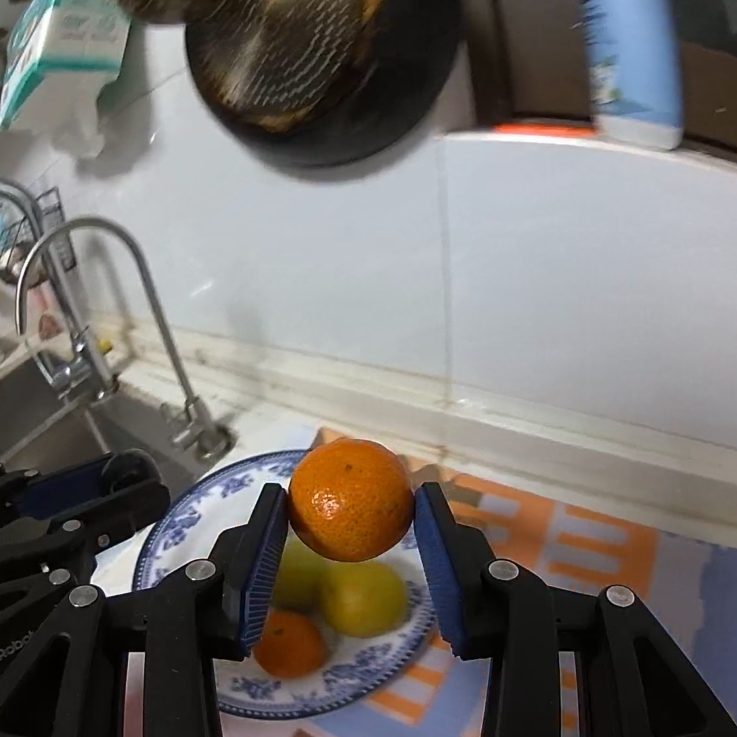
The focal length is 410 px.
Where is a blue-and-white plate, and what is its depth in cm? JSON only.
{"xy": [221, 500], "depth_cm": 30.5}
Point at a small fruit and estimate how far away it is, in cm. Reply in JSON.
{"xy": [361, 598], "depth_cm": 18.9}
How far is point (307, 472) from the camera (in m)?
0.117
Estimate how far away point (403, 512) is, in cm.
11.1
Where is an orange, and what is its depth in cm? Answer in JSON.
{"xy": [350, 488], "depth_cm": 11.0}
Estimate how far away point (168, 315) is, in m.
0.490
